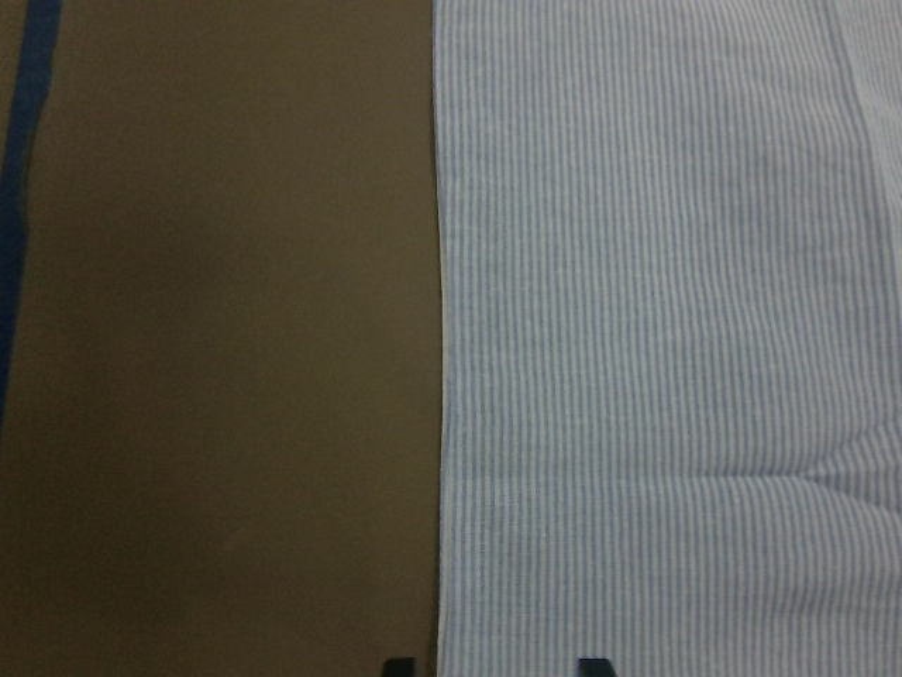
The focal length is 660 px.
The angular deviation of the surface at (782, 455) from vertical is 70°.
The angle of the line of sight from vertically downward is 13°.
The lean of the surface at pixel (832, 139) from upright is 86°.
